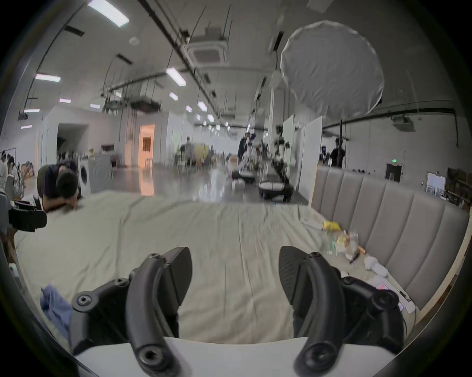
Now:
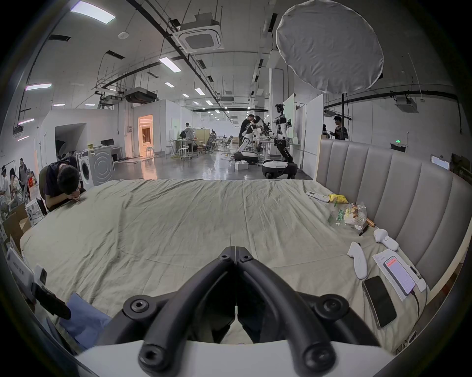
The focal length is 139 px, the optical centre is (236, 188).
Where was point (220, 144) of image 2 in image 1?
[219, 161]
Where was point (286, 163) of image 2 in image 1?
[283, 185]
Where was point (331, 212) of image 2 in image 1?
[324, 241]
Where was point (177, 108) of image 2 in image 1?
[179, 121]
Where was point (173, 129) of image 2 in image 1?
[173, 142]
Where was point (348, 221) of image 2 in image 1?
[340, 249]
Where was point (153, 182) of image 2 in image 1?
[151, 199]
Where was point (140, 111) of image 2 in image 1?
[143, 120]
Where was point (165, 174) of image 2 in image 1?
[162, 187]
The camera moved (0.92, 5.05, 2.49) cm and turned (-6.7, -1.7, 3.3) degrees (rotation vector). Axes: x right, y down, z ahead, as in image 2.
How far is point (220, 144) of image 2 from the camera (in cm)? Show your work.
In image 1: (219, 161)
Lens distortion: small
Without the rotation = (219, 161) rotated by (6.7, 1.7, -3.3) degrees = (221, 145)
Shift in x = 221 - 220 = 1 px, too small to triangulate
Estimated depth ≈ 662.8 cm
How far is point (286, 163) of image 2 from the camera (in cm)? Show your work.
In image 1: (283, 185)
Lens distortion: small
Without the rotation = (283, 185) rotated by (6.7, 1.7, -3.3) degrees = (287, 166)
Shift in y = 166 - 163 = 3 px, too small to triangulate
Estimated depth ≈ 261.2 cm
